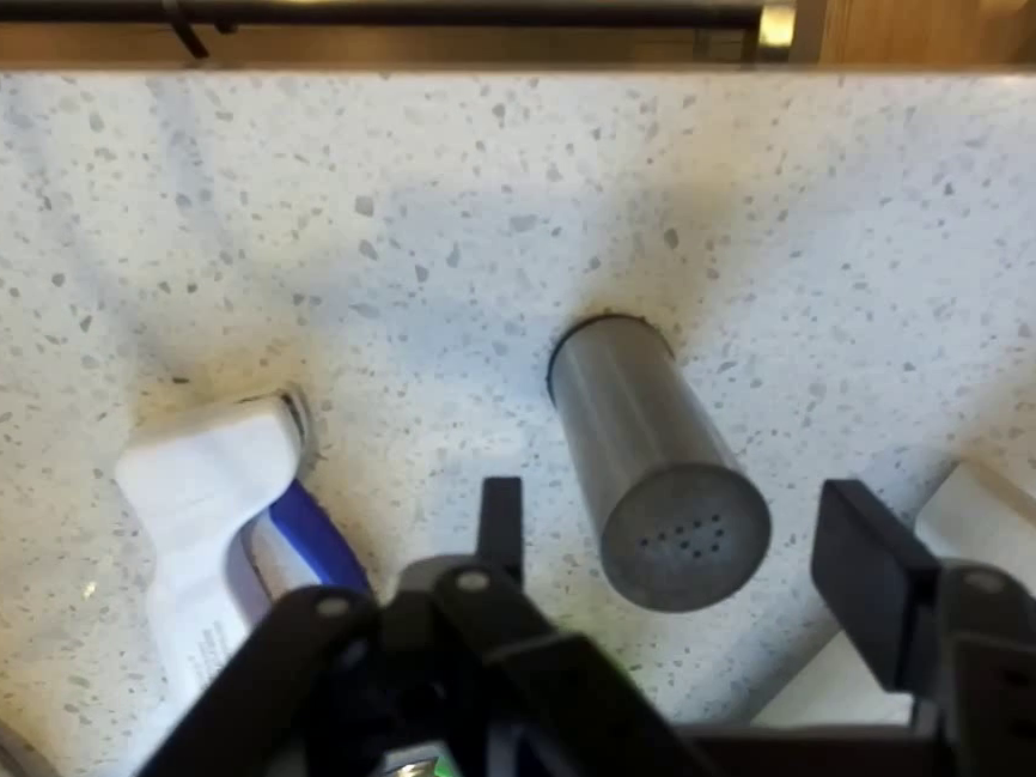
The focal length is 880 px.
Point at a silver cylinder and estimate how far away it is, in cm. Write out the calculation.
Pixel: (674, 501)
Edges: (581, 482), (721, 440)
Size in the image = √((721 - 581)² + (482 - 440)²) = 146 px
Real size ≈ 2.8 cm
Depth = focal length × real size / size in the image = 880 × 2.8 / 146 = 16.9 cm
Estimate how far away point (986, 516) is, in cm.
22.6
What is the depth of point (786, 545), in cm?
25.9
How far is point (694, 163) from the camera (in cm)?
20.8
